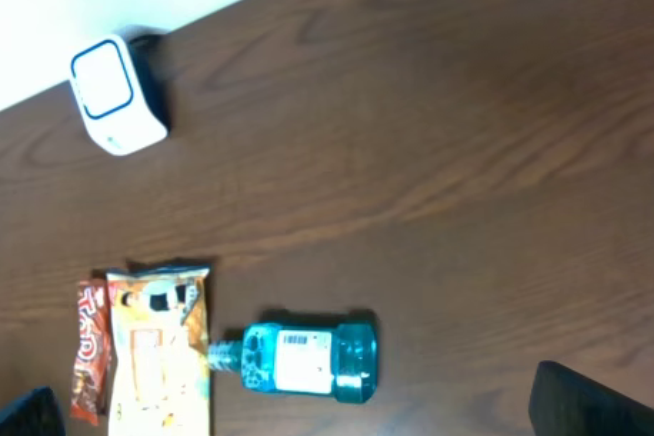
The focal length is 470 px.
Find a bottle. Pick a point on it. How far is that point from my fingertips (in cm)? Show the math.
Where the fingertips would meet: at (280, 414), depth ~ 9.5 cm
Bottle: at (290, 359), depth ~ 46.7 cm
Ahead = object depth - fingertip depth = 46.7 - 9.5 = 37.2 cm
Right of the fingertips ~ 1.0 cm
Down from the fingertips ~ 8.2 cm
Distance = sqrt(ahead**2 + right**2 + down**2) = sqrt(37.2**2 + 1.0**2 + 8.2**2) = 38.1 cm
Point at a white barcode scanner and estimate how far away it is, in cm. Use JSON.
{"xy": [116, 87], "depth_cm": 56.1}
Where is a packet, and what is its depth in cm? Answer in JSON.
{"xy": [160, 393], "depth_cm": 51.3}
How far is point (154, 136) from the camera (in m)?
0.59
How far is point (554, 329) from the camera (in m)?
0.42
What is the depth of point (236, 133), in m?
0.58
